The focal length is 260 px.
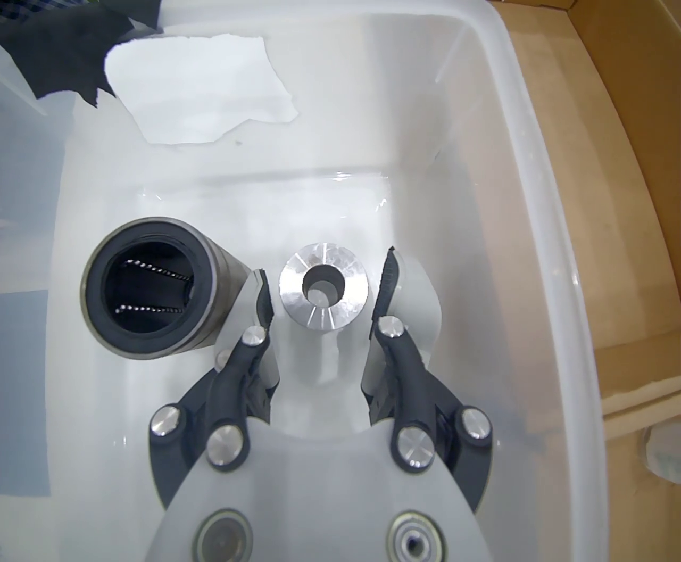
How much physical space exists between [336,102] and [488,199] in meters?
0.083

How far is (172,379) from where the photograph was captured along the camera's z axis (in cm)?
14.9

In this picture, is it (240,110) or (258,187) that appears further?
(258,187)

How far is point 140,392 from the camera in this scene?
14.7 centimetres

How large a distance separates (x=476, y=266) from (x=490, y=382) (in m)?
0.042

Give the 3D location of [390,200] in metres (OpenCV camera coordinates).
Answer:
(0.040, -0.048, 0.170)

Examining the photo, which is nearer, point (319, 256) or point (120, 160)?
point (319, 256)

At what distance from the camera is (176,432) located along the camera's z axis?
0.210 ft

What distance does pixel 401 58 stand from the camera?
0.322 feet

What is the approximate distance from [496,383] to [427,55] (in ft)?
0.415

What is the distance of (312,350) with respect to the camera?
154 millimetres

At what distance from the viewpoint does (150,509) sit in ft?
0.445

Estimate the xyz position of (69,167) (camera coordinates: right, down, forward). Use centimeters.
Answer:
(-13.9, -5.7, 12.8)

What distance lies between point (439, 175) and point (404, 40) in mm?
55

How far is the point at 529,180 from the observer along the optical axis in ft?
0.229

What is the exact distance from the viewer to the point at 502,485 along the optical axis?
0.269 feet

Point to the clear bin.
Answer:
(538, 224)

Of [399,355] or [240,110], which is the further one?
[240,110]
